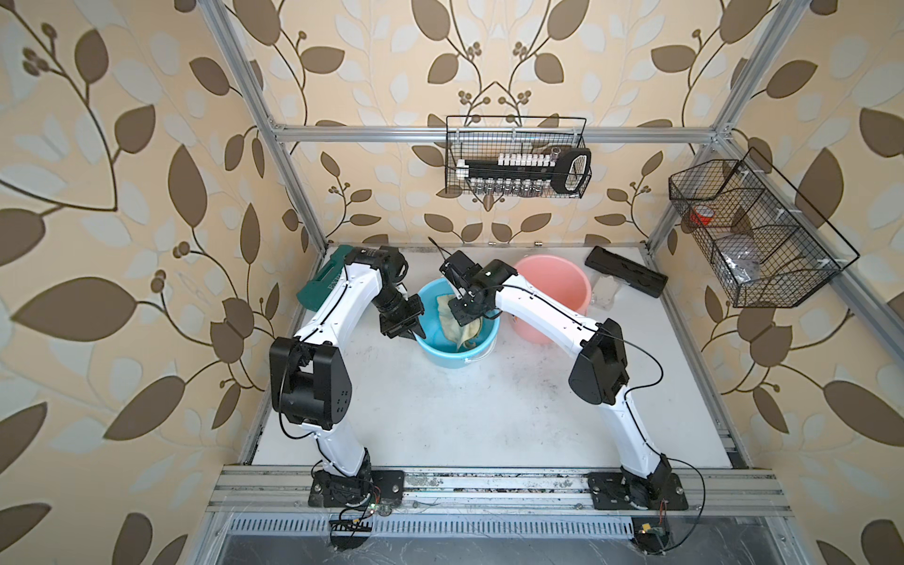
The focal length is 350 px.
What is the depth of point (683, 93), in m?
0.868
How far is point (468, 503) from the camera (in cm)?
73.8
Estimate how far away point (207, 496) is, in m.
0.745
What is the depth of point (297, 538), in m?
0.699
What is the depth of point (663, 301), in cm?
109.2
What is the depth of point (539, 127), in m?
0.931
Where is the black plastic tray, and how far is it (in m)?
(651, 282), 1.093 m
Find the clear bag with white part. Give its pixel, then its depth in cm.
(603, 297), 103.9 cm
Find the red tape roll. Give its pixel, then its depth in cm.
(699, 213), 88.9 cm
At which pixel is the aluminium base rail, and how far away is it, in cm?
(750, 505), 74.3 cm
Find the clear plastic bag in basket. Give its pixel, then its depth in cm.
(745, 266), 73.2 cm
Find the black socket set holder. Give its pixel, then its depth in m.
(567, 169), 0.847 m
